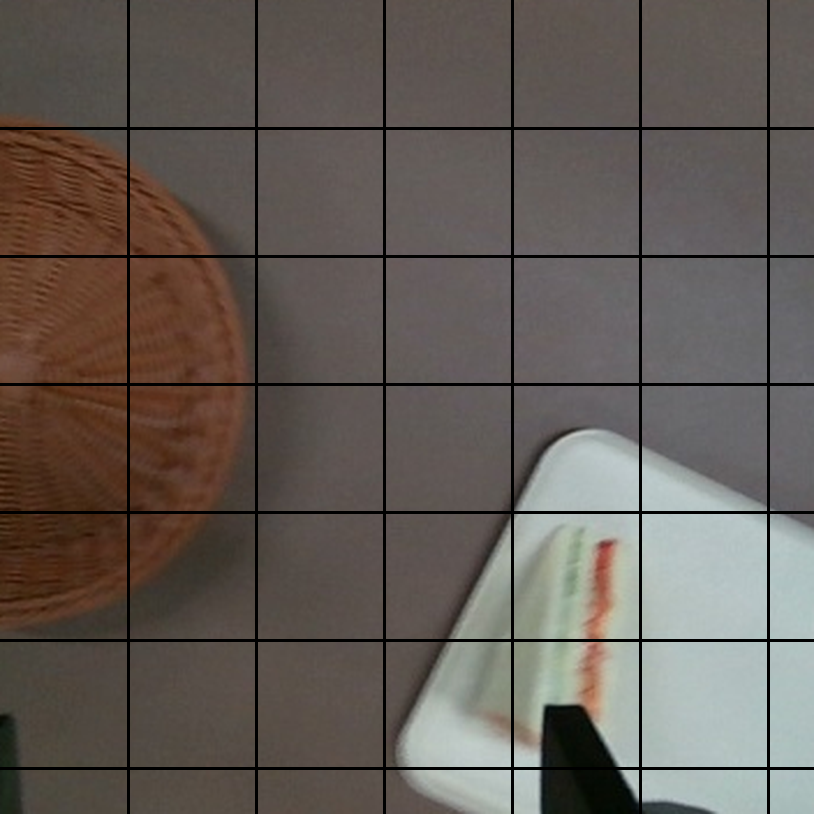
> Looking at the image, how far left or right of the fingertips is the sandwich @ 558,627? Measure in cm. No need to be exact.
12 to the right
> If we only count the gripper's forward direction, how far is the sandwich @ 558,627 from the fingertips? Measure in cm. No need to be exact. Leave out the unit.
40
